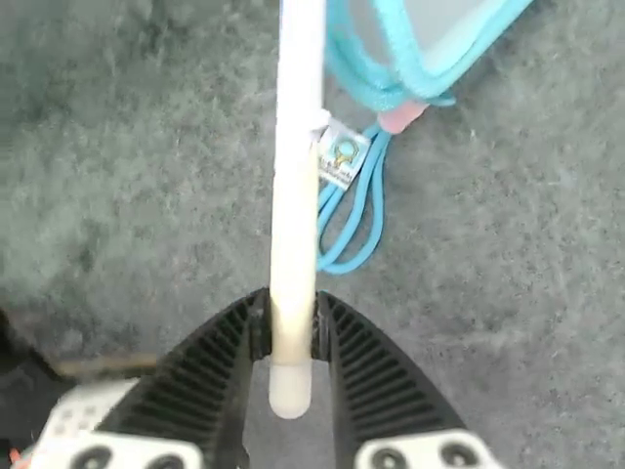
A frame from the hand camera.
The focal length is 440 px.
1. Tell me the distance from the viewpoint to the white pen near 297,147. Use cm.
12.8 cm
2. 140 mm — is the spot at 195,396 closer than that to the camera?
yes
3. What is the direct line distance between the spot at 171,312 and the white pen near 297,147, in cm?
15.0 cm
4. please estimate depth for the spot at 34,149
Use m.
0.220 m
